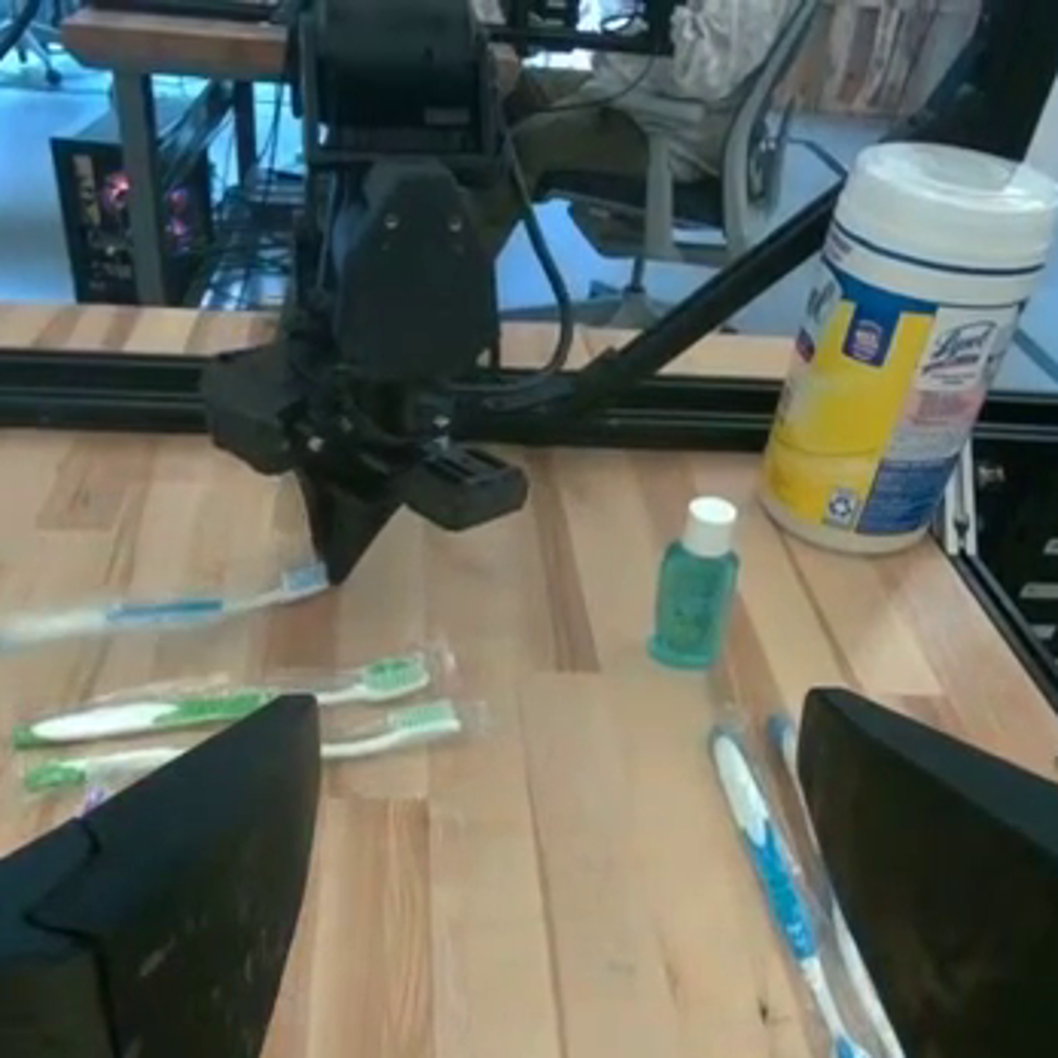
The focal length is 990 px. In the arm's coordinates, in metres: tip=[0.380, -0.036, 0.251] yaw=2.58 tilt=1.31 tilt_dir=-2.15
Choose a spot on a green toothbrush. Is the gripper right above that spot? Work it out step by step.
Green toothbrush: pixel (397, 675)
Going straight down, the gripper lands: below the image
Gap right in the image ≈ -0.034 m
Gap up in the image ≈ 0.273 m
Image right, in the arm's axes = (cos(yaw), sin(yaw)) = (cos(2.58), sin(2.58)) = (-0.846, 0.533)
Image up, in the arm's axes = (-sin(yaw), cos(yaw)) = (-0.533, -0.846)
Move = gap right × image right + gap up × image up = -0.034 × (-0.846, 0.533) + 0.273 × (-0.533, -0.846) = (-0.117, -0.249) m
Goal = tip + move = (0.380, -0.036) + (-0.117, -0.249) = (0.263, -0.285) m
Distance to move = √((-0.117)² + (-0.249)²) = 0.275 m
Lined up (within 0.02 m)? 0.275 ≥ 0.02, so no
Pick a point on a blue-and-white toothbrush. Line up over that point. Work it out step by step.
Blue-and-white toothbrush: pixel (791, 897)
Going straight down, the gripper lands: below the image
Gap right in the image ≈ 0.129 m
Gap up in the image ≈ 0.165 m
Image right, in the arm's axes = (cos(yaw), sin(yaw)) = (cos(2.58), sin(2.58)) = (-0.846, 0.533)
Image up, in the arm's axes = (-sin(yaw), cos(yaw)) = (-0.533, -0.846)
Move = gap right × image right + gap up × image up = 0.129 × (-0.846, 0.533) + 0.165 × (-0.533, -0.846) = (-0.197, -0.071) m
Goal = tip + move = (0.380, -0.036) + (-0.197, -0.071) = (0.183, -0.107) m
Distance to move = √((-0.197)² + (-0.071)²) = 0.209 m
Already lined up (within 0.02 m)? 0.209 ≥ 0.02, so no
